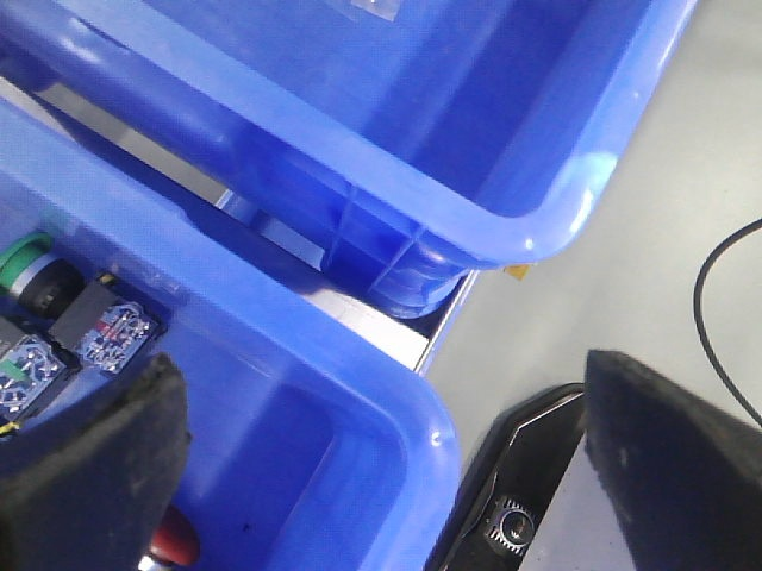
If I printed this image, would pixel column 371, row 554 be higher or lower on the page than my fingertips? Lower
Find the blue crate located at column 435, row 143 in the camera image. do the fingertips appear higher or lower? Lower
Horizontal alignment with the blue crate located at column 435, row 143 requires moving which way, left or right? Right
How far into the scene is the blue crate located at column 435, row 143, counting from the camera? 36.4 cm
